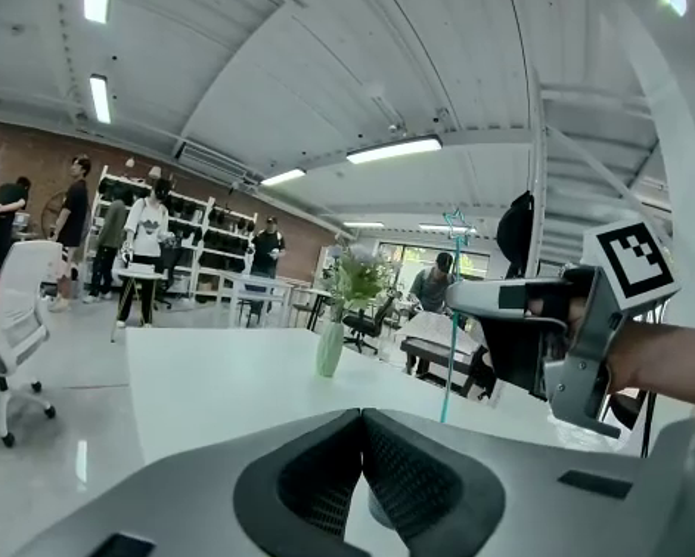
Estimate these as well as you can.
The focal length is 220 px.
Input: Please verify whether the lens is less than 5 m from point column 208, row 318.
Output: yes
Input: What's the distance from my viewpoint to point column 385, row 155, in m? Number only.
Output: 2.79
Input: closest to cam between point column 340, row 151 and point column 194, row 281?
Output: point column 340, row 151
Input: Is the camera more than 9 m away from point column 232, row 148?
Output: no
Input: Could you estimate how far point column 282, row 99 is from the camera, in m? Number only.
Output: 2.59
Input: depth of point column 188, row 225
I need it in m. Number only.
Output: 4.09
